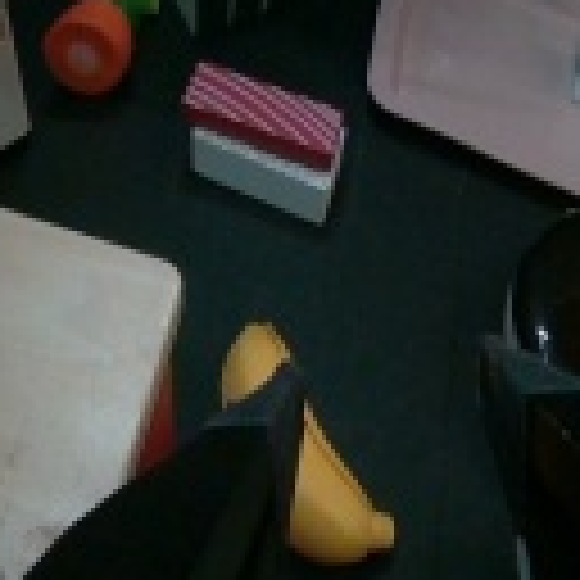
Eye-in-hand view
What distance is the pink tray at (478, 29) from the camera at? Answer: The depth is 47.0 centimeters.
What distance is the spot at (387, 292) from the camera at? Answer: The depth is 36.5 centimeters.
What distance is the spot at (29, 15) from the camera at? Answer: The depth is 42.9 centimeters.
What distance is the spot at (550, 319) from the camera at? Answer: The depth is 29.8 centimeters.
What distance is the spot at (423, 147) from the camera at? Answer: The depth is 41.6 centimeters.
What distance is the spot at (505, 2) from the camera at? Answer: The depth is 48.7 centimeters.
